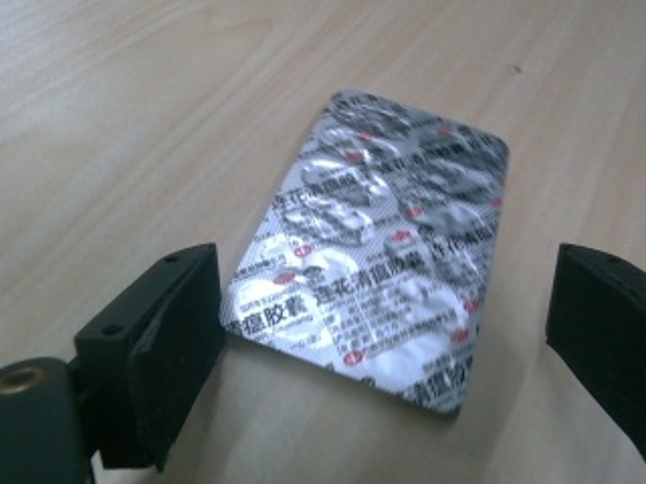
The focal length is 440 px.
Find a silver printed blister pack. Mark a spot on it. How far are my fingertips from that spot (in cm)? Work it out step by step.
Where the fingertips would meet: at (380, 271), depth: about 11.4 cm
Silver printed blister pack: at (356, 291), depth: about 10.5 cm
Forward = object depth - fingertip depth = 10.5 - 11.4 = -0.9 cm
Right of the fingertips: about -0.7 cm
Down from the fingertips: about 0.4 cm
Distance = sqrt(forward^2 + right^2 + down^2) = sqrt((-0.9)^2 + (-0.7)^2 + 0.4^2) = 1.2 cm
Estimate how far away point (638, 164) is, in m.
0.149
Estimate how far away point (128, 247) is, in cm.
11.2
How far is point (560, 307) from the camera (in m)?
0.090
